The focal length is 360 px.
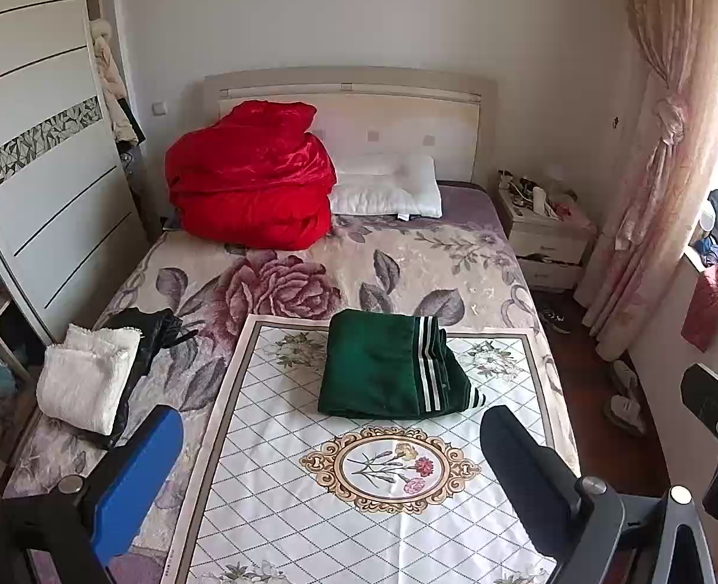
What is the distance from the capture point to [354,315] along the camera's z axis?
109.6 centimetres

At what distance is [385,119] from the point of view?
5.632ft

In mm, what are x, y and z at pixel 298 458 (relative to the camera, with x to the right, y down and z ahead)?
(-134, 377, 758)

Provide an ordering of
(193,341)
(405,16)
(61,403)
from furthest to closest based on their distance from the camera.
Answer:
(405,16)
(193,341)
(61,403)

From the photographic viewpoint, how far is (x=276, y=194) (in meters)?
1.301

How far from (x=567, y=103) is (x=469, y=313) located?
1490 millimetres

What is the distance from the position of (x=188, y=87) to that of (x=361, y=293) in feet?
5.193

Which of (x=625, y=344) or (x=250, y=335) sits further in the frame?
(x=625, y=344)

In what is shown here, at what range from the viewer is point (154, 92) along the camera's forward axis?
165.2 cm

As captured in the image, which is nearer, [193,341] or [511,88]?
[193,341]

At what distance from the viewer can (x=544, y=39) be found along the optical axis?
140.1 centimetres

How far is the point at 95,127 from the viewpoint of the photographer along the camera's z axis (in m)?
1.393

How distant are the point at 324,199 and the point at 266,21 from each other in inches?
41.92

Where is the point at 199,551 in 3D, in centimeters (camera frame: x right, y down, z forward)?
(-32.3, 53.8, 55.7)

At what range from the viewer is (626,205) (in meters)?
1.371

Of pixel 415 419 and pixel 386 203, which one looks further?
pixel 386 203

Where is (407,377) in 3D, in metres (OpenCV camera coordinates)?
(0.128, 0.223, 0.934)

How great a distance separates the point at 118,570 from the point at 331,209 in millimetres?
1527

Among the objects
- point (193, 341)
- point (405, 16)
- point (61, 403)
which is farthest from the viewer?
point (405, 16)

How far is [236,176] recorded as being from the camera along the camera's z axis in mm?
1255

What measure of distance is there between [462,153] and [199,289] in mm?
1466

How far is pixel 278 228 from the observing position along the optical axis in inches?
52.30

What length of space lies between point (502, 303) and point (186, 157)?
1317 mm
